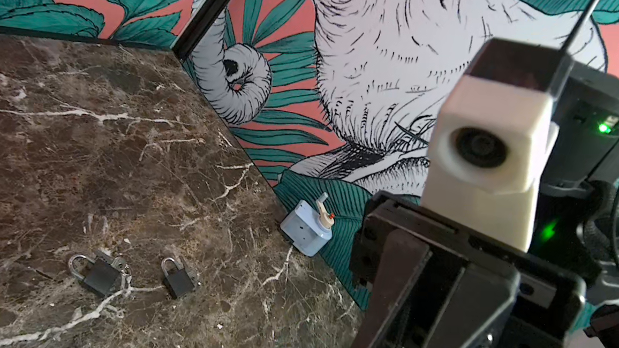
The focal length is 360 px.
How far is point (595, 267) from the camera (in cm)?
22.3
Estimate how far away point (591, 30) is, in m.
0.57
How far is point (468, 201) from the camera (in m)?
0.16
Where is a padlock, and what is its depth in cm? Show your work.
Position in the image: (99, 279)
Endpoints: (77, 254), (117, 281)
Span in pixels = sqrt((117 - 77)^2 + (281 - 254)^2) = 48 px
Actual span ≈ 5.1 cm
Depth = focal length * actual span / span in pixels = 360 * 5.1 / 48 = 38.2 cm
